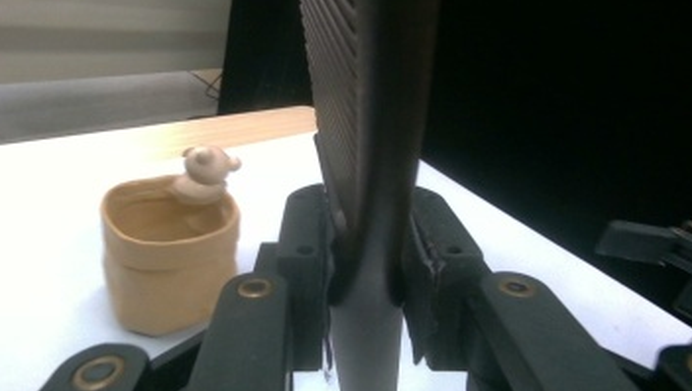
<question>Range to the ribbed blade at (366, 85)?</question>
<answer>Approximately 2.2 inches.</answer>
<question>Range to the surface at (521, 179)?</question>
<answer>Approximately 44.3 inches.</answer>
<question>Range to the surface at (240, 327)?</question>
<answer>Approximately 2.4 inches.</answer>
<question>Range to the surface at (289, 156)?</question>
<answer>Approximately 19.1 inches.</answer>
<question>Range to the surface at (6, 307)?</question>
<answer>Approximately 9.3 inches.</answer>
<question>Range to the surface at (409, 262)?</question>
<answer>Approximately 3.3 inches.</answer>
